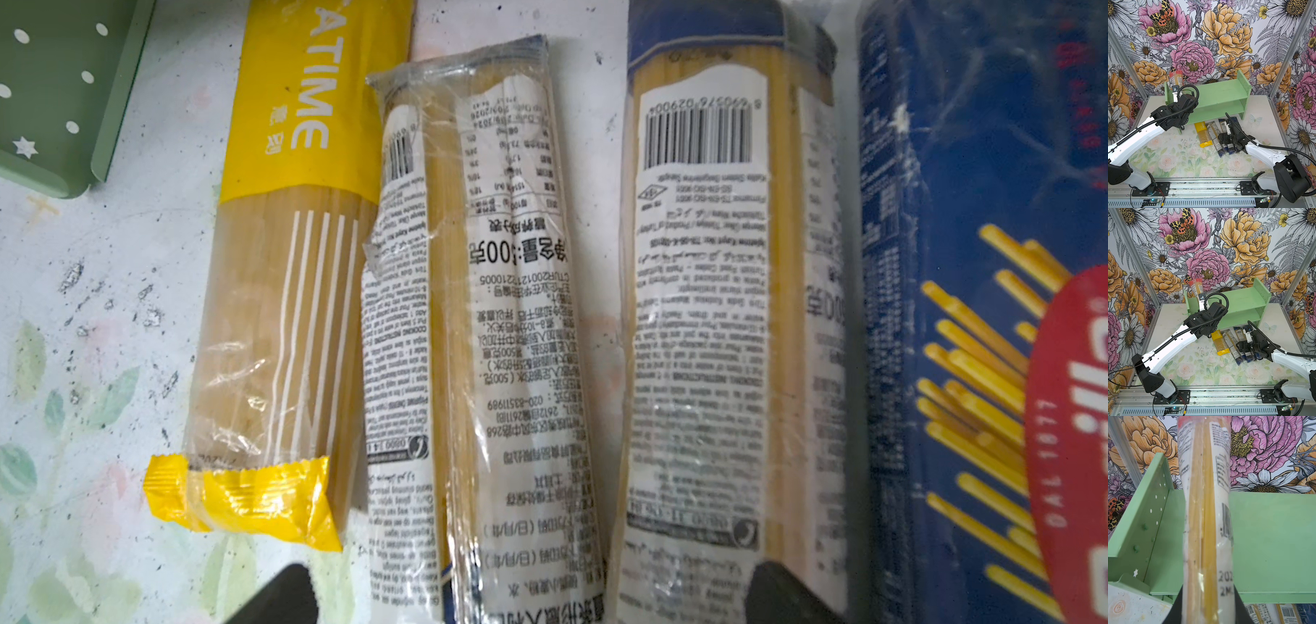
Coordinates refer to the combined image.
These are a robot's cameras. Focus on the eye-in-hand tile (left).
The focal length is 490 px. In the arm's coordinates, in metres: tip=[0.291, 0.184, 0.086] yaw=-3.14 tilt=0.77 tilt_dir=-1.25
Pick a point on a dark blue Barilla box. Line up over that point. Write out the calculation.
Dark blue Barilla box: at (1053, 303)
Spot straight below the gripper: (582, 539)
Gap right in the image ≈ 0.115 m
Gap up in the image ≈ 0.055 m
Image right, in the arm's axes = (cos(yaw), sin(yaw)) = (cos(-3.14), sin(-3.14)) = (-1.000, -0.002)
Image up, in the arm's axes = (-sin(yaw), cos(yaw)) = (0.002, -1.000)
Move = gap right × image right + gap up × image up = 0.115 × (-1.000, -0.002) + 0.055 × (0.002, -1.000) = (-0.115, -0.055) m
Target = tip + move = (0.291, 0.184) + (-0.115, -0.055) = (0.176, 0.129) m
Distance to move = √((-0.115)² + (-0.055)²) = 0.127 m
Lined up already (within 0.02 m)? 0.127 ≥ 0.02, so no
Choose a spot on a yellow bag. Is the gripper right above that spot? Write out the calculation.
Yellow bag: at (293, 273)
Spot straight below the gripper: (582, 539)
Gap right in the image ≈ -0.105 m
Gap up in the image ≈ 0.085 m
Image right, in the arm's axes = (cos(yaw), sin(yaw)) = (cos(-3.14), sin(-3.14)) = (-1.000, -0.002)
Image up, in the arm's axes = (-sin(yaw), cos(yaw)) = (0.002, -1.000)
Move = gap right × image right + gap up × image up = -0.105 × (-1.000, -0.002) + 0.085 × (0.002, -1.000) = (0.105, -0.085) m
Target = tip + move = (0.291, 0.184) + (0.105, -0.085) = (0.396, 0.099) m
Distance to move = √(0.105² + (-0.085)²) = 0.135 m
Lined up (within 0.02 m)? 0.135 ≥ 0.02, so no
